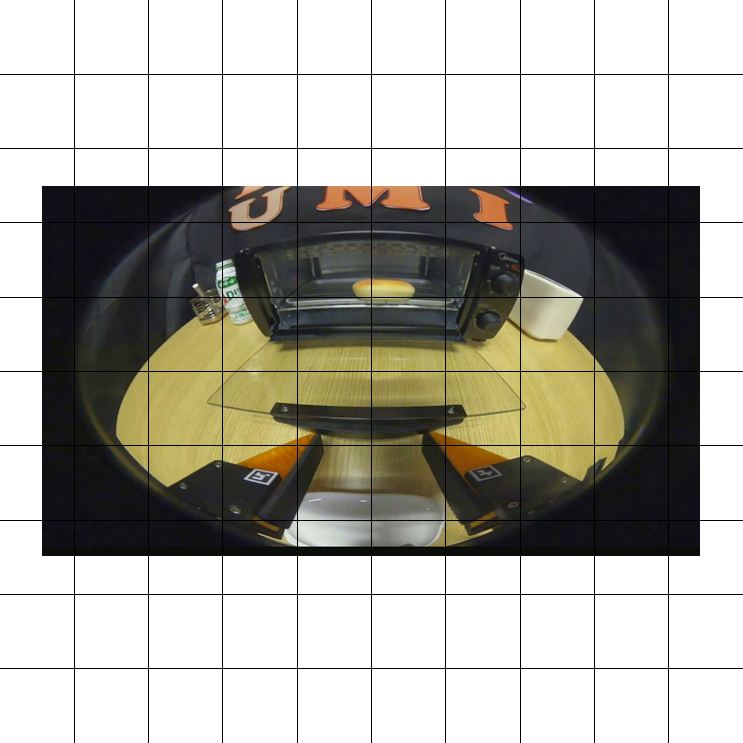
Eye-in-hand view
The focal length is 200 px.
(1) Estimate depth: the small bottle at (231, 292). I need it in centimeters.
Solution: 31.6cm.
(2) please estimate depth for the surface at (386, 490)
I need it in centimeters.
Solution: 15.4cm.
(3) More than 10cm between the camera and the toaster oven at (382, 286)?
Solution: Yes.
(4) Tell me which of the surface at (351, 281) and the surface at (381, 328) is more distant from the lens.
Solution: The surface at (351, 281).
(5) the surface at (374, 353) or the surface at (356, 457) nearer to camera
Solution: The surface at (356, 457).
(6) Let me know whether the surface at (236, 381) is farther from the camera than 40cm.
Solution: No.
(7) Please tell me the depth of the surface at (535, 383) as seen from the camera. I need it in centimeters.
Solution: 23.2cm.
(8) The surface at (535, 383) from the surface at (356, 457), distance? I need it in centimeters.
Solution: 28.5cm.
